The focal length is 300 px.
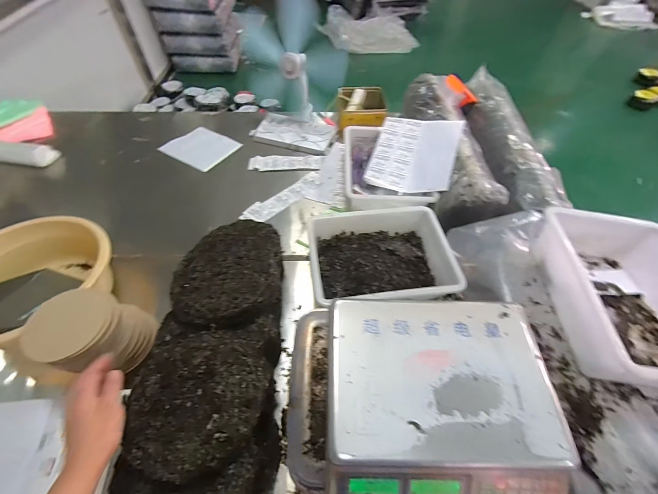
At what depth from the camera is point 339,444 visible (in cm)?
40.3

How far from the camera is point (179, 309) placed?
1.868 ft

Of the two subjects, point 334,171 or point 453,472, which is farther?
point 334,171

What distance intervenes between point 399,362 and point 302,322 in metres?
0.23

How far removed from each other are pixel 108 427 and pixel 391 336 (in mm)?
405

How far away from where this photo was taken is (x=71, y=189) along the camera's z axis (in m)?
1.25

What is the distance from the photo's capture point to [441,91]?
1.18 m

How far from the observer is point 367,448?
15.78 inches

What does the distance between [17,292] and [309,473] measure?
0.86 m

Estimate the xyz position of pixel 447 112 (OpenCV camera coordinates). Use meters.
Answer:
(0.445, -0.503, 1.137)

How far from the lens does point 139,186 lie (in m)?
1.14

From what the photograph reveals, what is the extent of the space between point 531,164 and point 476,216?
0.34 m

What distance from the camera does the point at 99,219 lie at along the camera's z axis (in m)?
1.26

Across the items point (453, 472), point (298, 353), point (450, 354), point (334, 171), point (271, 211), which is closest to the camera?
point (453, 472)

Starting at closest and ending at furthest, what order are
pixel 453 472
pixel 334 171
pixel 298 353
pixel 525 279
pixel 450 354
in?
pixel 453 472 → pixel 450 354 → pixel 298 353 → pixel 525 279 → pixel 334 171

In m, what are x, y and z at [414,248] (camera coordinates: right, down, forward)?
(0.250, 0.005, 0.890)

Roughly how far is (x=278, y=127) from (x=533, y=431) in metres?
1.22

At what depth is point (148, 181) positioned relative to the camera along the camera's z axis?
114.1 cm

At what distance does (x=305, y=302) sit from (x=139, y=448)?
45.8 cm

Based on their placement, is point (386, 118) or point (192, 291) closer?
point (192, 291)

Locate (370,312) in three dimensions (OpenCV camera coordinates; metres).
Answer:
(0.070, 0.111, 0.513)

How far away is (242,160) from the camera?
3.768 ft

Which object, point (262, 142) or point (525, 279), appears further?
point (262, 142)
